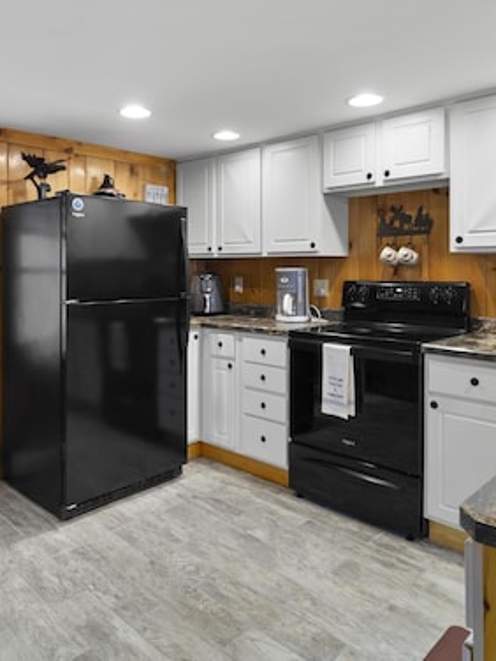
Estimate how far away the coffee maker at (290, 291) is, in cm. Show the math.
Endpoints: (292, 266), (293, 322)
Actual size ≈ 36.8 cm
Size in pixels = √((293 − 292)² + (322 − 266)²) = 56 px
Focal length ≈ 530 px
Depth = focal length × actual size / size in pixels = 530 × 36.8 / 56 = 348.3 cm
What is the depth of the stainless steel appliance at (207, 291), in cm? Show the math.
Endpoints: (209, 272), (209, 315)
Actual size ≈ 32.6 cm
Size in pixels = 315 − 272 = 43 px
Depth = focal length × actual size / size in pixels = 530 × 32.6 / 43 = 401.8 cm
